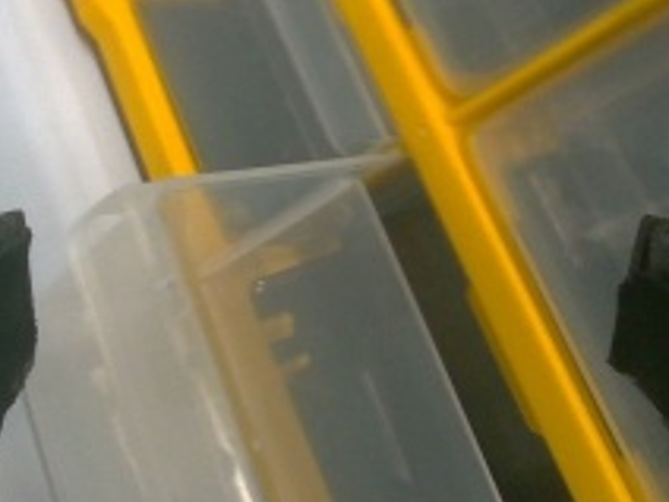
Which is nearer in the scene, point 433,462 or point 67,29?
point 433,462

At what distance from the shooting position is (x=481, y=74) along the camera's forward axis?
0.17 meters

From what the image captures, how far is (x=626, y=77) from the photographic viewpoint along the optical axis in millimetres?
155

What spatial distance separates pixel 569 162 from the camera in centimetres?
16.5

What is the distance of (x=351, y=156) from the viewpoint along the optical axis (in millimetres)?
187

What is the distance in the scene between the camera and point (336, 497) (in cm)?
20.7

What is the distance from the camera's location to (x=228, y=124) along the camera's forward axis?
229 mm

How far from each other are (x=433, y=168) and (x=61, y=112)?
0.14 meters

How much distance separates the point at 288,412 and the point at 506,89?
0.373 feet

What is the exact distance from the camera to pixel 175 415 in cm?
11.4

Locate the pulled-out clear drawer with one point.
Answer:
(266, 355)

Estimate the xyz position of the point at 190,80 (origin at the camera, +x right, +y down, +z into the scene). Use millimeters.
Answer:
(-51, -61, 238)

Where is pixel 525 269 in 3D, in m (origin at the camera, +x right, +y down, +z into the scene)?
(0.046, 0.004, 0.174)

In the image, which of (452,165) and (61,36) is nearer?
(452,165)

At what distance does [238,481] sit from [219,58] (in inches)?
6.10

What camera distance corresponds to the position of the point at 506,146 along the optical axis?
0.17 m

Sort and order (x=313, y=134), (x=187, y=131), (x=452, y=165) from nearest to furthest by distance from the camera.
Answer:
1. (x=452, y=165)
2. (x=313, y=134)
3. (x=187, y=131)

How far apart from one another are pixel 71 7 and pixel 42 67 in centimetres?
3.7
